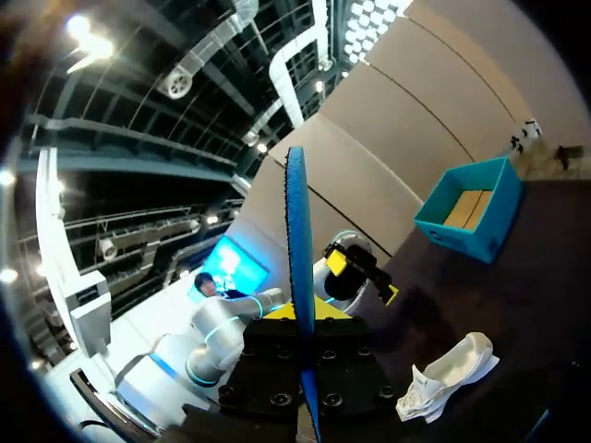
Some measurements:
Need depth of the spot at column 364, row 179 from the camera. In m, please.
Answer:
1.74 meters.
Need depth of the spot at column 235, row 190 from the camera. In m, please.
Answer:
6.17 meters.
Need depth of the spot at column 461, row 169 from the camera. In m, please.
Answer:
0.57 meters.
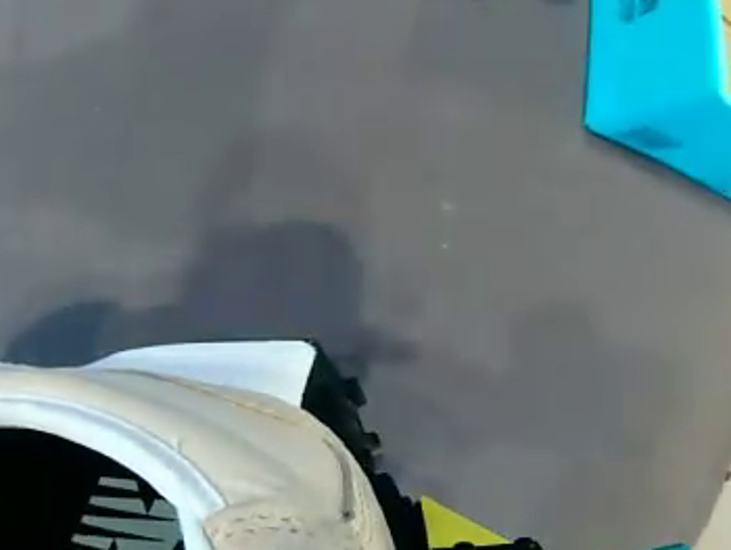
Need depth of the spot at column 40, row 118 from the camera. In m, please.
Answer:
0.26 meters.
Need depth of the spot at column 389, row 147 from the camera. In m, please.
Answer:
0.29 meters.
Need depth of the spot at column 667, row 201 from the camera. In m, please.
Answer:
0.32 meters.
